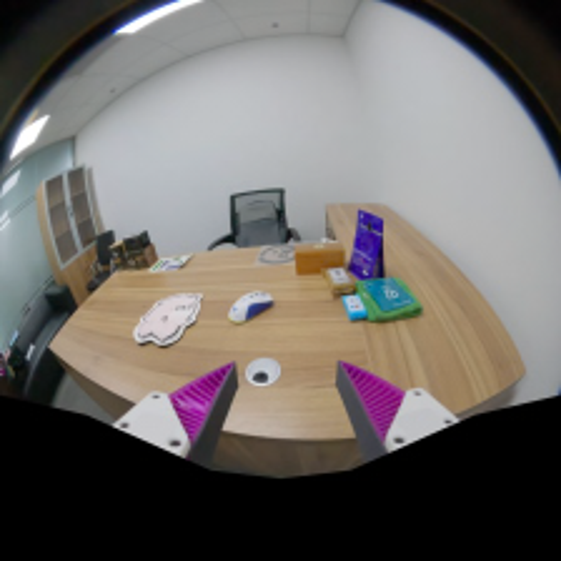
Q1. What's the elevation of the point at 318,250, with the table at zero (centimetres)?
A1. 7.6 cm

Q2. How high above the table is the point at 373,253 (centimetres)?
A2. 9.2 cm

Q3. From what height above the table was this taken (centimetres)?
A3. 34.5 cm

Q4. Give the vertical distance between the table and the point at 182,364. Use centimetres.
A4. 0.0 cm

